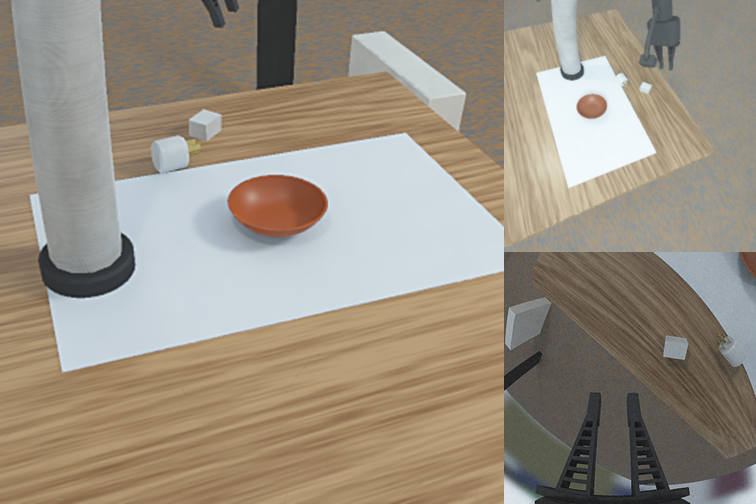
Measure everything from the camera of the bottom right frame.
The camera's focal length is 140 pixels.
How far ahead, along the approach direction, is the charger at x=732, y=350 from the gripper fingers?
46 mm

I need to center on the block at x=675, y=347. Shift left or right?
Right

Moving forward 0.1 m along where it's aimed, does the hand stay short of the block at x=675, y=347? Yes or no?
No

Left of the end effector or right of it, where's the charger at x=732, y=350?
Right

